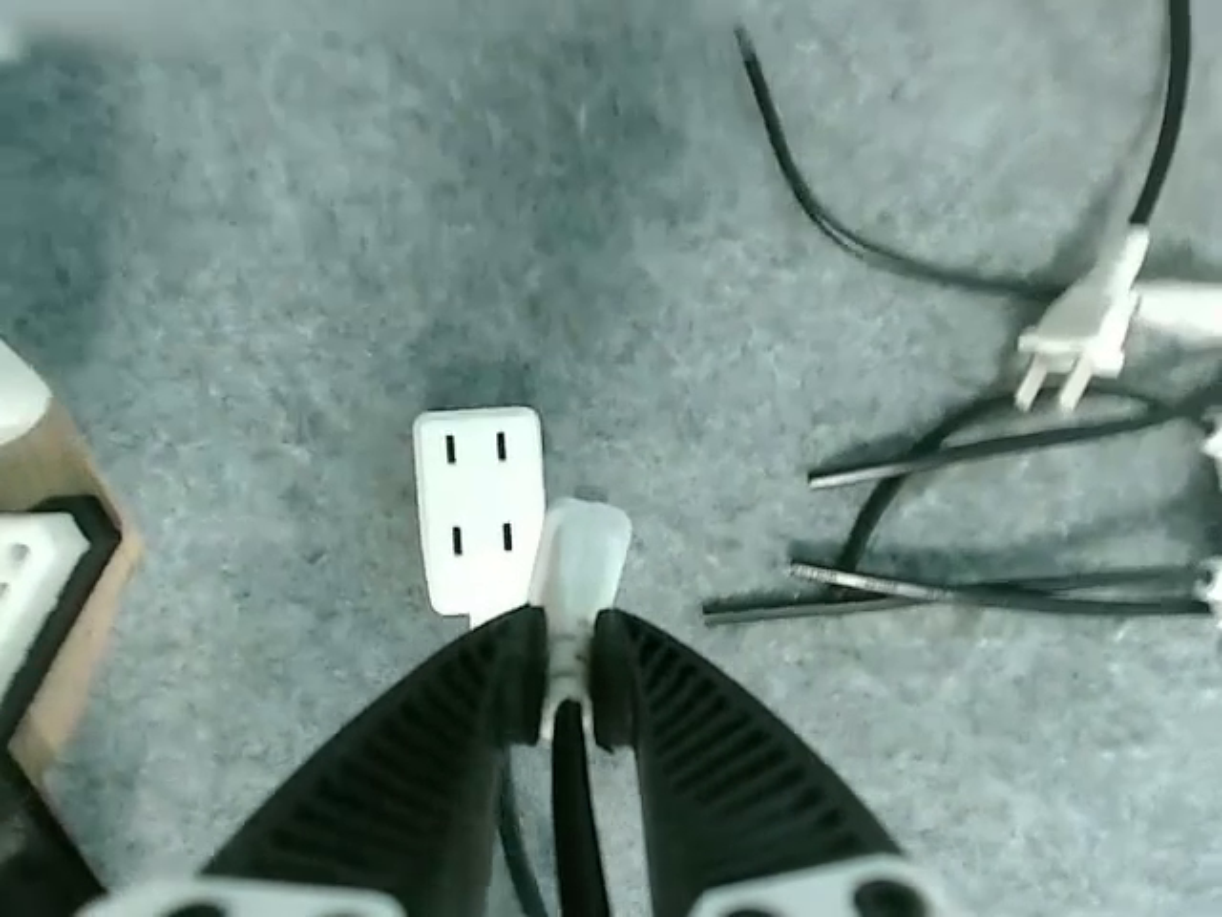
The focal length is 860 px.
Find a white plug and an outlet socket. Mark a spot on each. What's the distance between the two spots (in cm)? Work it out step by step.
White plug: pixel (579, 551), depth ≈ 13.3 cm
Outlet socket: pixel (478, 499), depth ≈ 20.4 cm
Difference in the image plane ≈ 2.9 cm
Depth difference = 20.4 − 13.3 = 7.1 cm
Distance = √(difference in the image plane² + depth difference²) = √(2.9² + 7.1²) = 7.7 cm
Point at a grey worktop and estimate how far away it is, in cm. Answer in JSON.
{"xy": [230, 289], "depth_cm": 21.4}
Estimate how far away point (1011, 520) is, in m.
0.236
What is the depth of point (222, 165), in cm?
21.3
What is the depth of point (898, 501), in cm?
23.3
